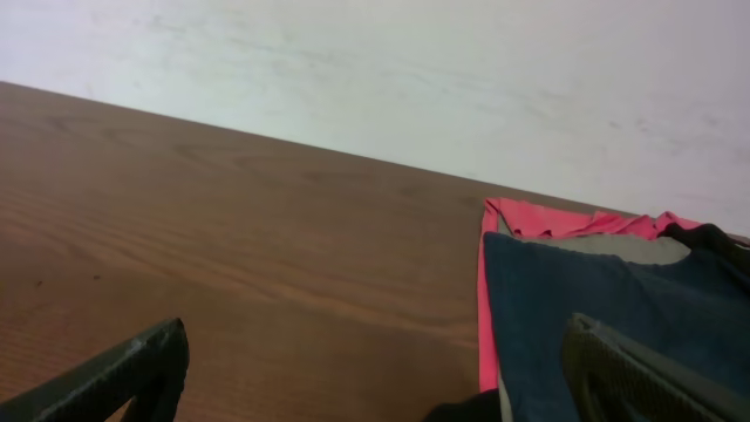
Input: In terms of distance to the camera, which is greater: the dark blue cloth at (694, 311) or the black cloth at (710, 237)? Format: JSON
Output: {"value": "black cloth"}
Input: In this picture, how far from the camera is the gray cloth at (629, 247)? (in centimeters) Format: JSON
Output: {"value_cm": 46.4}
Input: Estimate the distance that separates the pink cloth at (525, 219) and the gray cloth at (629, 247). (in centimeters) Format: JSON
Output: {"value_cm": 13.0}
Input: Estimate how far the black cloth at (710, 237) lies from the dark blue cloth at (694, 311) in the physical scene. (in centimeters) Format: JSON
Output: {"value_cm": 16.6}
